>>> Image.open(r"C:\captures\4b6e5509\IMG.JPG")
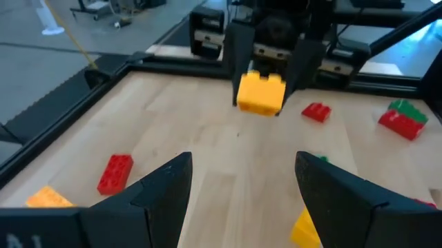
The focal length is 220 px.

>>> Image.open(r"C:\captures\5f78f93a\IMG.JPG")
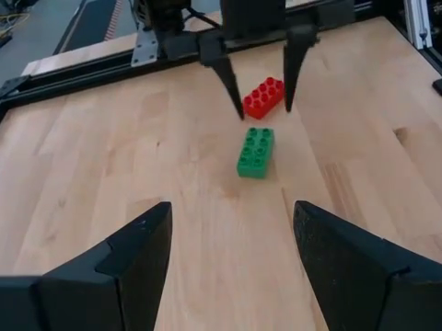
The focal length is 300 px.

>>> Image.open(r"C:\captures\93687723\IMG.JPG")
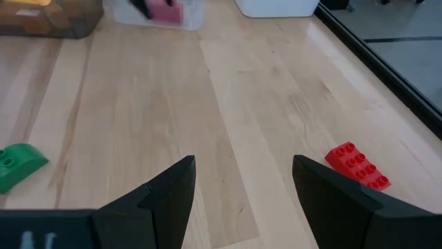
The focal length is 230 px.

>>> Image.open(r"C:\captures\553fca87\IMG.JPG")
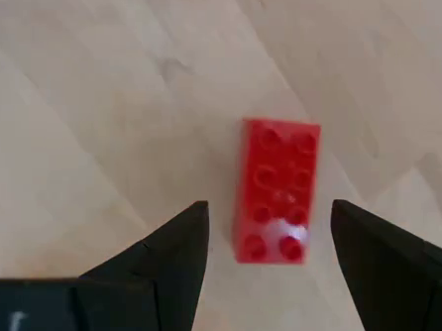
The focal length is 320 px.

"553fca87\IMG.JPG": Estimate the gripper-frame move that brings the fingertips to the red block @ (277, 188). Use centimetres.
right 0.4 centimeters, up 0.4 centimeters, forward 1.1 centimeters
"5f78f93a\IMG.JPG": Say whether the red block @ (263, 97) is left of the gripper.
no
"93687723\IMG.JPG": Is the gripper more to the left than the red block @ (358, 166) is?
yes
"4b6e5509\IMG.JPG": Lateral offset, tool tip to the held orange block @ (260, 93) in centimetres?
right 1.9 centimeters
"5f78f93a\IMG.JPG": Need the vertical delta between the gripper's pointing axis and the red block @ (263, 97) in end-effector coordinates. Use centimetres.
up 0.7 centimeters
